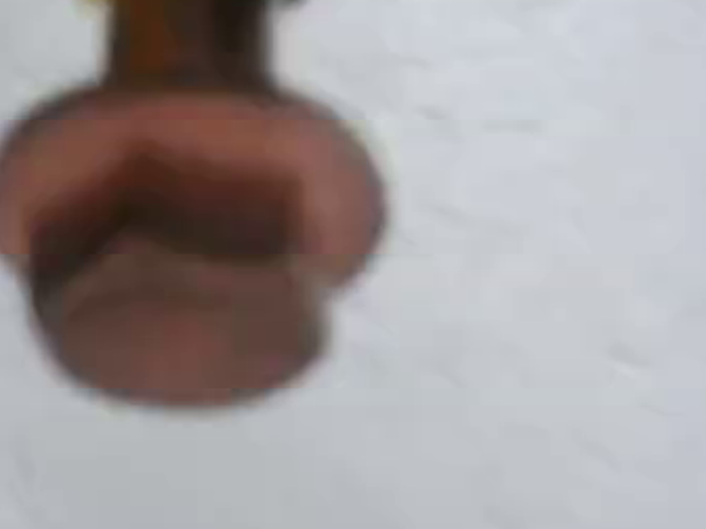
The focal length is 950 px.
[request] Can you measure the surface at (x=606, y=473) to the surface at (x=505, y=339)?
[reply] 47 mm
[request] camera to the surface at (x=656, y=332) distance pls
[reply] 285 mm
[request] please estimate depth for the surface at (x=652, y=36)
[reply] 270 mm
[request] What's the z-distance of the surface at (x=505, y=339) from the camera?
[reply] 289 mm
